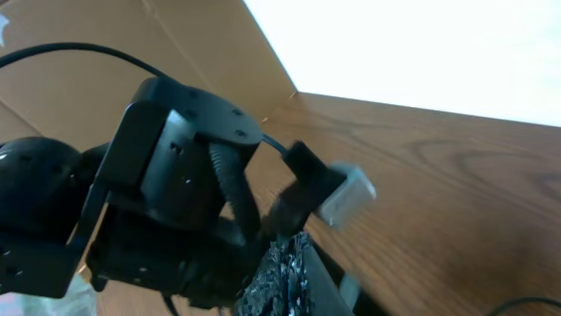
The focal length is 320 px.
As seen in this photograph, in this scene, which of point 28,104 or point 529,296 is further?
point 28,104

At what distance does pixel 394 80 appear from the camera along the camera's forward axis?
0.668 meters

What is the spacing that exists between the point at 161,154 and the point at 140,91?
33 mm

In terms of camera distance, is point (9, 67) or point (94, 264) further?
point (9, 67)

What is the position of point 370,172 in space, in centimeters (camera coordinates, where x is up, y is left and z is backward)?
(-2.8, -16.9, -60.2)

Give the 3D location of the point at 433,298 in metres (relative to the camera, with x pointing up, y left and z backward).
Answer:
(-0.171, -0.187, -0.388)

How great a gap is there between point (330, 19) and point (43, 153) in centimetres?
63.4

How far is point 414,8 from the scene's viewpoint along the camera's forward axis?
0.517 m

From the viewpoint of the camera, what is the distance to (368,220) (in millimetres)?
524

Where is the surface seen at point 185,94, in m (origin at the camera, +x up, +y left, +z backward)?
(0.034, 0.052, -0.174)

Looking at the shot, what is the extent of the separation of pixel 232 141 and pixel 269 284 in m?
0.093

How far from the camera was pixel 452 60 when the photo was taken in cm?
52.9

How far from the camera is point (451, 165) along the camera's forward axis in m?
0.514

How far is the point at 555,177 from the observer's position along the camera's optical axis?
415 mm

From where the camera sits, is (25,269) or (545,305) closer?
(25,269)

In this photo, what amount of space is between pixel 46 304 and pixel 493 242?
1025mm

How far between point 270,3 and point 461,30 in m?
0.493

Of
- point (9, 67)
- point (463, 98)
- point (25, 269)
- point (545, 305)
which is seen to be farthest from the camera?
point (9, 67)

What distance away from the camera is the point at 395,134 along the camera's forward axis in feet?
2.107

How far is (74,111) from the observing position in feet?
2.459

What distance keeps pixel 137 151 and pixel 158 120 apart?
0.018 m

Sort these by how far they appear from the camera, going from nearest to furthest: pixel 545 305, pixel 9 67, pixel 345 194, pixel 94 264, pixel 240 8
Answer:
1. pixel 94 264
2. pixel 345 194
3. pixel 545 305
4. pixel 9 67
5. pixel 240 8

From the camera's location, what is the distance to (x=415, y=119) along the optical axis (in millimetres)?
642
